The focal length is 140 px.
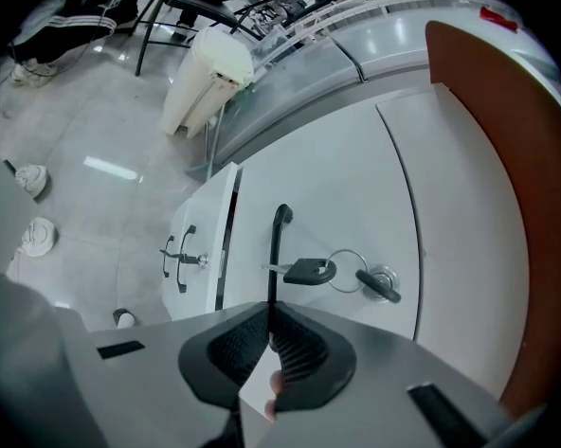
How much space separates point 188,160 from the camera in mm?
582

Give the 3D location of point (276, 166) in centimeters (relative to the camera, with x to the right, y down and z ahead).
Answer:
(-0.5, -7.0, 16.6)

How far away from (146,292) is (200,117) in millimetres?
731

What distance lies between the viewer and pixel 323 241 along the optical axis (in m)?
0.108

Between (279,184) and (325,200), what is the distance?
5.9 cm

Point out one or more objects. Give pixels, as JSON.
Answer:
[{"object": "key", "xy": [309, 270]}, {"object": "lock", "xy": [384, 284]}]

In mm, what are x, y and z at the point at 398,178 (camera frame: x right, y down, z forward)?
(79, -31, 80)

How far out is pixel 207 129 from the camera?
628 millimetres

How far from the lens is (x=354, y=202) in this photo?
0.100 m

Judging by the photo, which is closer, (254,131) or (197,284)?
(197,284)

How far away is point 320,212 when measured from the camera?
12.1 cm

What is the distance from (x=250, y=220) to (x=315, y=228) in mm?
85

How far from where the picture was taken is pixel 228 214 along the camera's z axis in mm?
208

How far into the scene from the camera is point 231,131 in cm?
52.7

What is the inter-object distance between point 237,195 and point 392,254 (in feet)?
0.670

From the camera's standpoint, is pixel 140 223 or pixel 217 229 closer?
pixel 217 229

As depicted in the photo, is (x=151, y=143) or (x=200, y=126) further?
(x=200, y=126)

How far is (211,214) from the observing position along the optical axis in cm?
21.6
